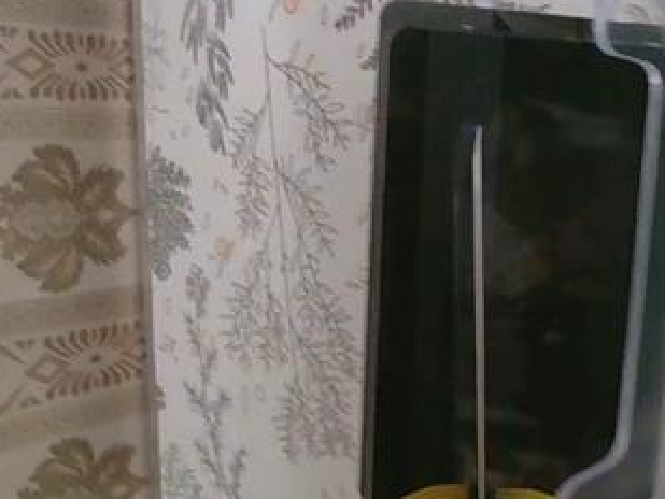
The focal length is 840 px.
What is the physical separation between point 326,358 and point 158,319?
0.372ft

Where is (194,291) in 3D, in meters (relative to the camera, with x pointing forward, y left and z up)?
(0.383, 0.059, -0.018)

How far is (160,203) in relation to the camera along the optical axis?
1.295 ft

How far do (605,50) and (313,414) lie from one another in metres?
0.229

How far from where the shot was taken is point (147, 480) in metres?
0.464

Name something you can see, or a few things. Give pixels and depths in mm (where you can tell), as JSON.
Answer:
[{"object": "thin credit card", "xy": [474, 332]}, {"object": "black card", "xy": [556, 269], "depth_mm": 134}]

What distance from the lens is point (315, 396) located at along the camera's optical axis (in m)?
0.330

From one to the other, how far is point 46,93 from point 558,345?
0.330 m

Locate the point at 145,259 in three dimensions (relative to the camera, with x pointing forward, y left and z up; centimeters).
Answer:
(41.3, 8.6, -0.4)

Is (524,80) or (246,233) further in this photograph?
(246,233)

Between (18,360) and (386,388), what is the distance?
1.049 ft

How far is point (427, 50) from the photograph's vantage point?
0.127 metres

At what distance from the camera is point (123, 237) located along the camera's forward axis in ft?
1.445

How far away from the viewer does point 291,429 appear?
0.343 m

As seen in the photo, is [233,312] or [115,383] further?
[115,383]

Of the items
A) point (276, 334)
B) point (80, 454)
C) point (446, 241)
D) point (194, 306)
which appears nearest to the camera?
point (446, 241)

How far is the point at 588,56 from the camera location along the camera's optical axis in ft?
0.429

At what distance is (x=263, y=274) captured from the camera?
1.134ft
